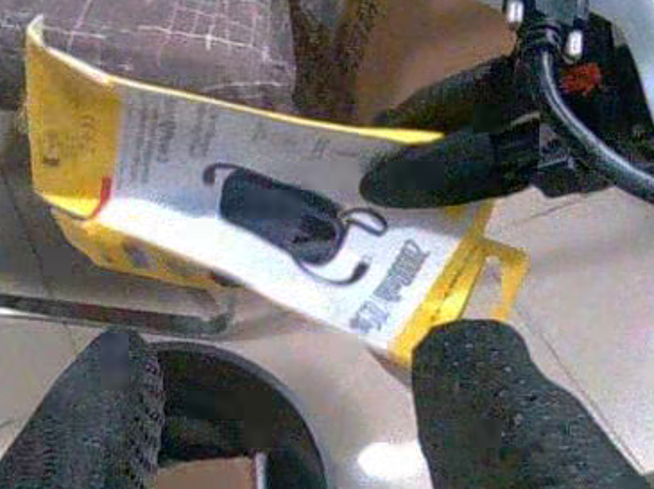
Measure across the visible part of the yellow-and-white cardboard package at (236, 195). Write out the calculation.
Physical size: about 18.8 cm
Edges: (29, 135), (520, 277)
Size in pixels = sqrt((520 - 29)^2 + (277 - 135)^2) = 511 px
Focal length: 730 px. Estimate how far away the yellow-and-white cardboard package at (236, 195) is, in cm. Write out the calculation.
Depth = focal length * physical size / size in pixels = 730 * 18.8 / 511 = 26.9 cm
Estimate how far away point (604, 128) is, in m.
0.200
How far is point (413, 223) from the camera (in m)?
0.259
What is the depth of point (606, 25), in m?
0.189
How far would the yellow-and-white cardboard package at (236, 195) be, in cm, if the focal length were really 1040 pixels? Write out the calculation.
Depth = focal length * physical size / size in pixels = 1040 * 18.8 / 511 = 38.3 cm
